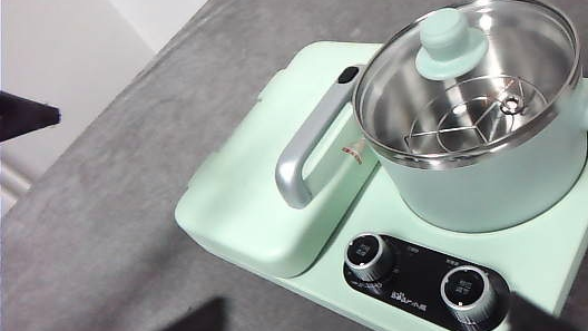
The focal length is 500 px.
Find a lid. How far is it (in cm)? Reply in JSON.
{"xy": [469, 80], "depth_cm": 33.4}
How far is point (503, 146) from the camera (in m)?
0.30
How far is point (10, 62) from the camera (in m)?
1.31
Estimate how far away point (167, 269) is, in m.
0.56
